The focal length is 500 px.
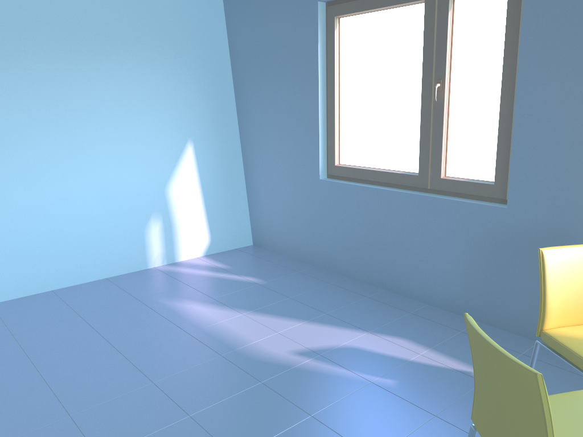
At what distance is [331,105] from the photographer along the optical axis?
3.70 meters

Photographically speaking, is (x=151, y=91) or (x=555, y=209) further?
(x=151, y=91)

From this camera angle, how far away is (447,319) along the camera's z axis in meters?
3.05

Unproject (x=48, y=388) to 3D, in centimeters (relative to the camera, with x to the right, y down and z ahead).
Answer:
(-116, 81, 241)

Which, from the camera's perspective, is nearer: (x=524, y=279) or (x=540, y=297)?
(x=540, y=297)

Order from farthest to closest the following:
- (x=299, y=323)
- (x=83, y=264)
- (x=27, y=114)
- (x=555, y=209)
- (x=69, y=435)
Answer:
(x=83, y=264) > (x=27, y=114) > (x=299, y=323) > (x=555, y=209) > (x=69, y=435)

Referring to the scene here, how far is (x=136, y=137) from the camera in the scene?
12.9 feet

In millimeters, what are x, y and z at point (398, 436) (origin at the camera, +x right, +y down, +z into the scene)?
(426, 871, 2015)

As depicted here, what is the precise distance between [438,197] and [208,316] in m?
1.60

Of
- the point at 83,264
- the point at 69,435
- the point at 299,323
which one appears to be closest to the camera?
the point at 69,435

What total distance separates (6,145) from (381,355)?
2.76m

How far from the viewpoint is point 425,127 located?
312 centimetres

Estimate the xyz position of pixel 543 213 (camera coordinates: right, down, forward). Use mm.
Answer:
(1300, -28, 2606)

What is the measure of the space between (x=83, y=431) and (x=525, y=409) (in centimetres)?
172

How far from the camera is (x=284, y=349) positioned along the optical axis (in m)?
2.74

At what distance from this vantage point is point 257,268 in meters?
4.03

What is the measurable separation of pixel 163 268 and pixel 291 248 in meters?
1.06

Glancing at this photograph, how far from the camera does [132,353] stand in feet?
8.95

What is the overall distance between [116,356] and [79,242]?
133 cm

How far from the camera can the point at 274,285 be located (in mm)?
3669

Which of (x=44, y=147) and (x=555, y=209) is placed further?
(x=44, y=147)

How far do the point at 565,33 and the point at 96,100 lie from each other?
3.06 meters

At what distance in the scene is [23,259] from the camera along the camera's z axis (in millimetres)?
3519
